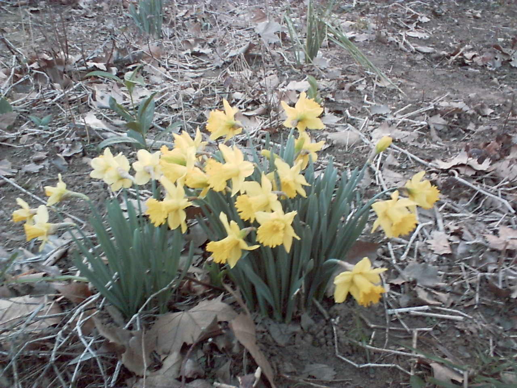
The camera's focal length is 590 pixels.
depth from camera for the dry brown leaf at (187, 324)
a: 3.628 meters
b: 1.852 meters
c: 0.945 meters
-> c
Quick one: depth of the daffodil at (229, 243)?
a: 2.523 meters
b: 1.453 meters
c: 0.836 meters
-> c
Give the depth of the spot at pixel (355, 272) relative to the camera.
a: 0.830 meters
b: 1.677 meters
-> a
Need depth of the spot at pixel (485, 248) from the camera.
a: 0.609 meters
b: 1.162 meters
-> b
